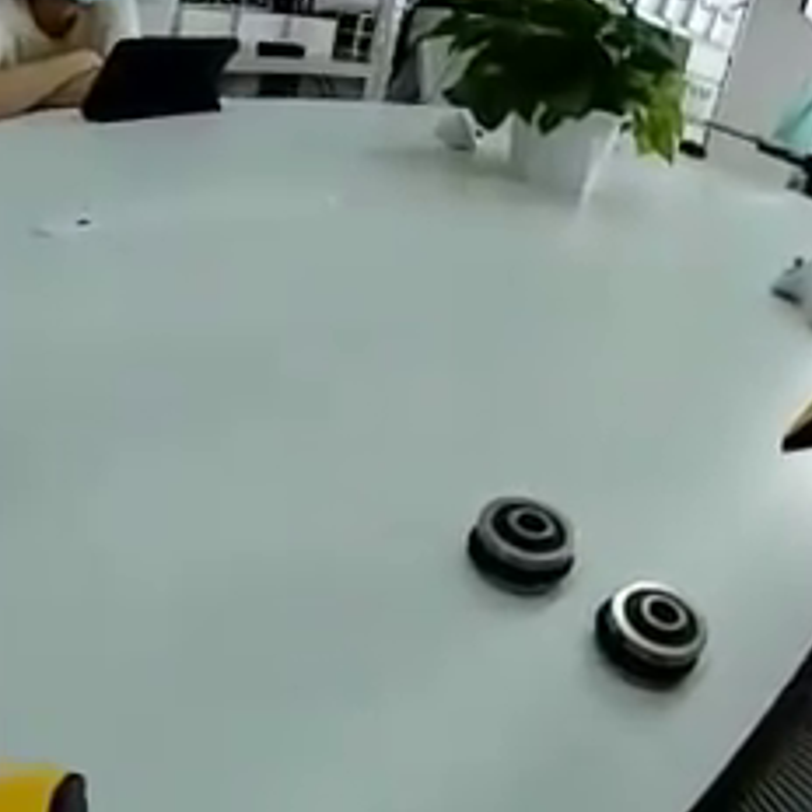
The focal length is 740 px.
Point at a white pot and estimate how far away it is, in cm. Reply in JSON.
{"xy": [561, 162], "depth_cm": 94.9}
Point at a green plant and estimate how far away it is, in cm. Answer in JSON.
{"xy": [554, 57], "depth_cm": 85.3}
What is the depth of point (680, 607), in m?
0.286
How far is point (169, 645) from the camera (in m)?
0.233
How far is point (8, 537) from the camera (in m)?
0.248
